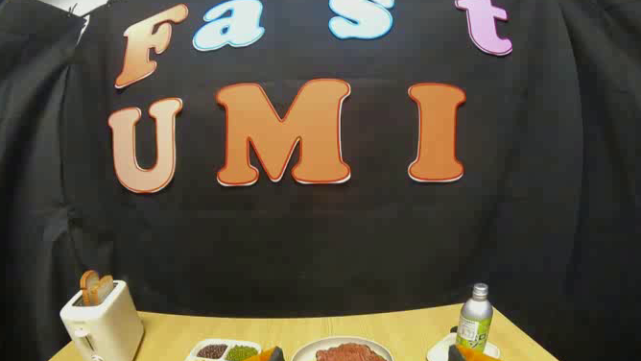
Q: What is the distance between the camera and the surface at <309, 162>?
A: 80.7 cm.
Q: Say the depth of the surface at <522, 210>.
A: 80.1 cm.
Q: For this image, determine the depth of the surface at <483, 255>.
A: 81.6 cm.
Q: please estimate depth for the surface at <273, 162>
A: 80.7 cm.
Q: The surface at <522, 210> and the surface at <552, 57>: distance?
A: 62.5 cm.
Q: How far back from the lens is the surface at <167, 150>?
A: 81.3 cm.
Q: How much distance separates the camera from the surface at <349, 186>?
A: 81.1 cm.
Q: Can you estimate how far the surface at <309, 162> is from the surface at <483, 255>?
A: 59.1 cm.
